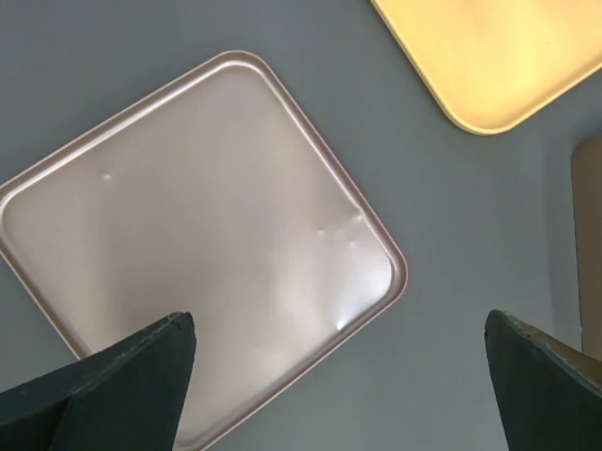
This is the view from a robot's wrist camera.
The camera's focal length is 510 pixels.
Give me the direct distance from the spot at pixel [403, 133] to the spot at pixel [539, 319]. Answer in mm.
156 millimetres

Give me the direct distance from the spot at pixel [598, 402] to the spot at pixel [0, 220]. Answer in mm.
311 millimetres

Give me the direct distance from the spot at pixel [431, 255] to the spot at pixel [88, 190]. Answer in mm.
214 millimetres

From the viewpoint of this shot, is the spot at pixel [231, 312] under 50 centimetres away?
yep

